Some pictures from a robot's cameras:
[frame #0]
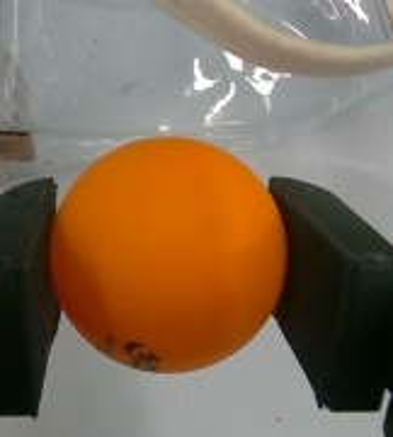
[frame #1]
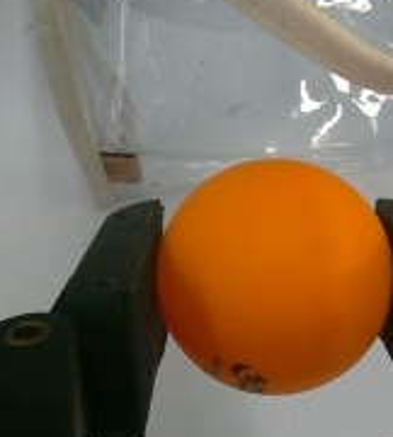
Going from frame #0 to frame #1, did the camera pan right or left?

Left

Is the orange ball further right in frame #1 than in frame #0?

Yes

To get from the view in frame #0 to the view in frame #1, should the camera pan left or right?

Left

